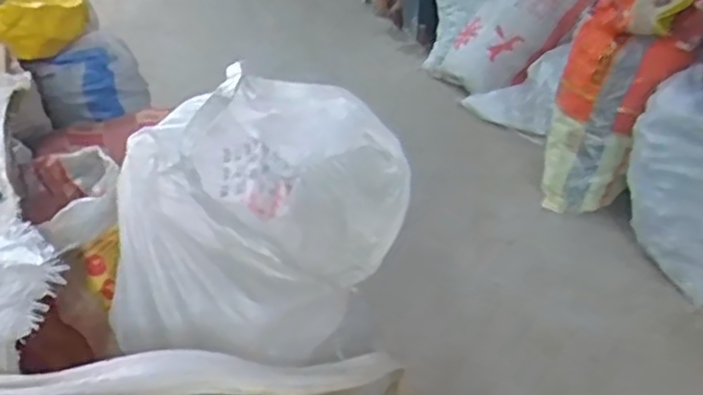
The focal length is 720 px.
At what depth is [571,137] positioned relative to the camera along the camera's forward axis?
1520 millimetres

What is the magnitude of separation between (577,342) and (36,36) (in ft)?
3.866

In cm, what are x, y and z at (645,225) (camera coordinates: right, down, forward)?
(56.3, 5.4, 137.7)

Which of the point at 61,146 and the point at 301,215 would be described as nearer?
the point at 301,215

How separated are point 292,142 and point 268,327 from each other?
25.9 centimetres

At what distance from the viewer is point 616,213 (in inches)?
61.59

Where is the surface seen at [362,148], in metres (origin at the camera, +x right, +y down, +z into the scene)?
(0.015, -0.065, 0.950)

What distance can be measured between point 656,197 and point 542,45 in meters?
0.789

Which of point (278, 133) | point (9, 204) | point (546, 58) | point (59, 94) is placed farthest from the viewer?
point (546, 58)

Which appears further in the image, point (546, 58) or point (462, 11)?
point (462, 11)

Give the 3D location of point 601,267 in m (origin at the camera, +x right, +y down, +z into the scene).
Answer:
(0.520, 0.147, 1.496)

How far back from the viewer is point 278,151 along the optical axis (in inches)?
38.41

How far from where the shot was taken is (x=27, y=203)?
3.770 feet

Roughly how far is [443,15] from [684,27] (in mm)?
878

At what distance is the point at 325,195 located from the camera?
920 mm

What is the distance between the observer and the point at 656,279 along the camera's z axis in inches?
57.42

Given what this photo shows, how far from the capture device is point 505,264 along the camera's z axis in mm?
1510

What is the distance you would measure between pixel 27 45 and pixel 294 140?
790 mm

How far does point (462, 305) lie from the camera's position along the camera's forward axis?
1.415 metres

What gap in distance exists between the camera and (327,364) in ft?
2.778

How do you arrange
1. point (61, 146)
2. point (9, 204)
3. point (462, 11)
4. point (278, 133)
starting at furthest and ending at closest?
point (462, 11) → point (61, 146) → point (278, 133) → point (9, 204)

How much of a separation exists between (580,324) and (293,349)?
2.681 ft

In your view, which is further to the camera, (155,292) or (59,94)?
(59,94)
